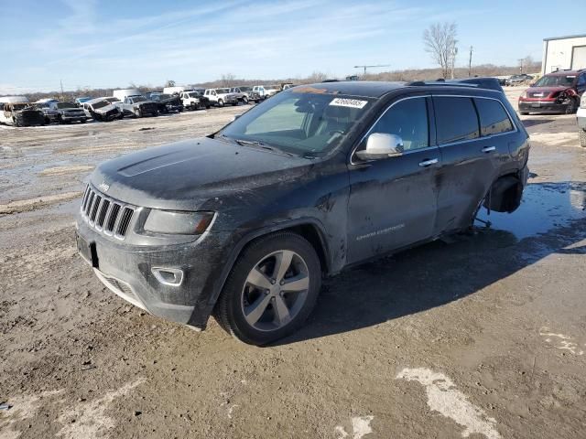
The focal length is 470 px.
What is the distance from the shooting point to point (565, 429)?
2.52 m

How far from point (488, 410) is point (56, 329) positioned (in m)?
3.12

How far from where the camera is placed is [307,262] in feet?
11.0

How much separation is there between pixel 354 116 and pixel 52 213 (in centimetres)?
525

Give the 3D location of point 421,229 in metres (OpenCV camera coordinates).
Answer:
(1.16, 0.09, 4.22)

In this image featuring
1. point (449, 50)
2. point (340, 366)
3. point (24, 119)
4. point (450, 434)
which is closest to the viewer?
point (450, 434)

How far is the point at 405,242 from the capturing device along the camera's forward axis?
4.14 m

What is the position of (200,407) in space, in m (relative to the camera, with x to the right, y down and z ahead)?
(-0.54, 1.11, 2.75)

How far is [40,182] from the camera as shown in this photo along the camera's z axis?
980cm

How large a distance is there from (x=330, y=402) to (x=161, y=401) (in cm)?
101

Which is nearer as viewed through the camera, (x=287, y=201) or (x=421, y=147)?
(x=287, y=201)

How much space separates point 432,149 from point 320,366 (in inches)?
87.8

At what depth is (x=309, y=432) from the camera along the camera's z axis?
8.34ft

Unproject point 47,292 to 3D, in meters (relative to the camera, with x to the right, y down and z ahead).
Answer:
(-2.25, 0.67, 4.27)

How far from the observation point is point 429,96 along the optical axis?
4.31 m

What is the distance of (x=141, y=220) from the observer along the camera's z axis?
2.94 meters

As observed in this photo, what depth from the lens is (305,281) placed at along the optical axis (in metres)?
3.39

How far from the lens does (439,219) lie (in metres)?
4.38

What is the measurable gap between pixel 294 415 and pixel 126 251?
1.42m

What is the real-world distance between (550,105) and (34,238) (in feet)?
62.8

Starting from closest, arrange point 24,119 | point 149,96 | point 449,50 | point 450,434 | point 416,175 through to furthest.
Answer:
point 450,434, point 416,175, point 24,119, point 149,96, point 449,50

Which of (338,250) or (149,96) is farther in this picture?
(149,96)

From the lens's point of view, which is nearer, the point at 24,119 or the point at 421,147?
the point at 421,147
